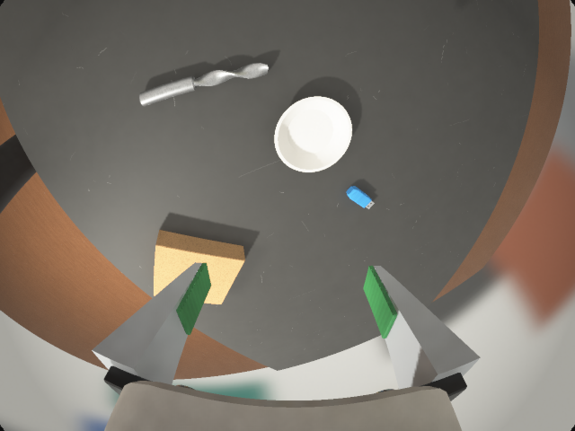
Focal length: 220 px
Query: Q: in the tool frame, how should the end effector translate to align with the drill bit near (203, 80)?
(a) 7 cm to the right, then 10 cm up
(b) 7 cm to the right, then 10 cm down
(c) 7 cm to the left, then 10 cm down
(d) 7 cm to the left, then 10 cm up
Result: (d)
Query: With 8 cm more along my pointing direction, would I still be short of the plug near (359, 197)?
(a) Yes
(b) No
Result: (a)
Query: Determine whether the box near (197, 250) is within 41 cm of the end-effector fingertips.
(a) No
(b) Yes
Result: (b)
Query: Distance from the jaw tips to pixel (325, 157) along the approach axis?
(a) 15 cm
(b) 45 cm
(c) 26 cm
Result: (a)
